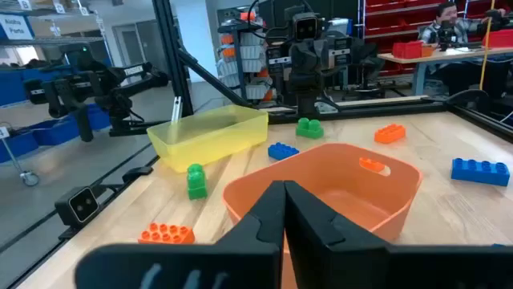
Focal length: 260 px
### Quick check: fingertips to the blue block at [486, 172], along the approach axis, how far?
Roughly 9 inches.

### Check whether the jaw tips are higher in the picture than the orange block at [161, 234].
Yes.

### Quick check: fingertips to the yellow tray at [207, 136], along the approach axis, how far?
Roughly 16 inches.

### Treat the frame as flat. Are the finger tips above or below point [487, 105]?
The finger tips appear below point [487, 105] in the frame.

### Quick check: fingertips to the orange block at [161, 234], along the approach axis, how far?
Roughly 7 inches.

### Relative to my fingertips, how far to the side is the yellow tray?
Just about 5 inches to the left.

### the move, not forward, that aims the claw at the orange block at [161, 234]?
About 5 inches to the left and 7 inches down.

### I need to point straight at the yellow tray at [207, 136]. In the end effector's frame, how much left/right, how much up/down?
Aligning the claw with the yellow tray at [207, 136] in the tool frame takes 5 inches to the left and 4 inches down.

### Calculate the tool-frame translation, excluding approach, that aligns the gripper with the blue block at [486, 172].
The sideways and vertical offset from the gripper's axis to the blue block at [486, 172] is 12 inches to the right and 4 inches down.

